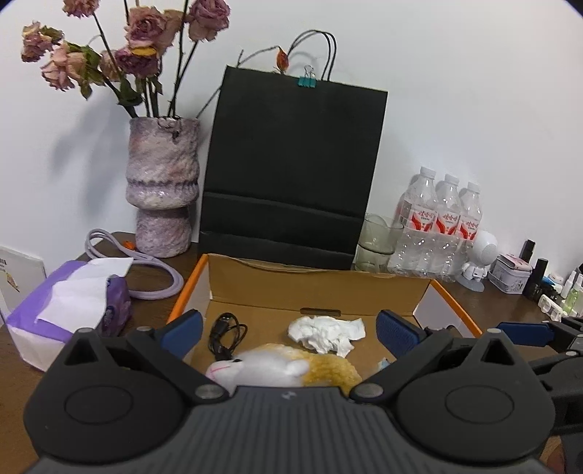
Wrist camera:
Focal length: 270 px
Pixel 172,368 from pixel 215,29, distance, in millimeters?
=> Approximately 385 millimeters.
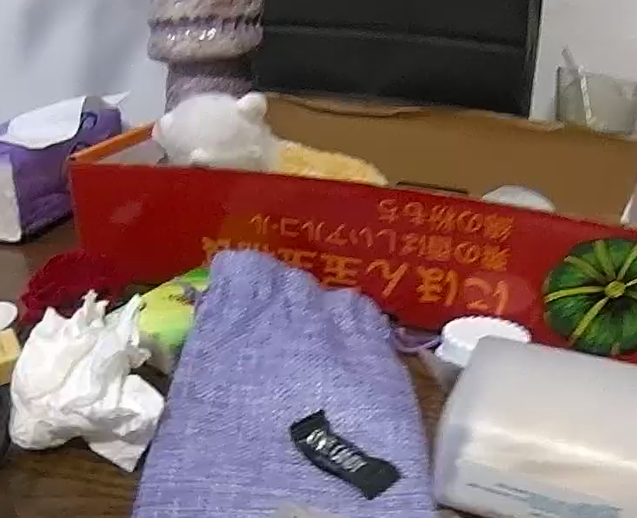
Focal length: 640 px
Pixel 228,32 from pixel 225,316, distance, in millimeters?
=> Approximately 456 millimeters.
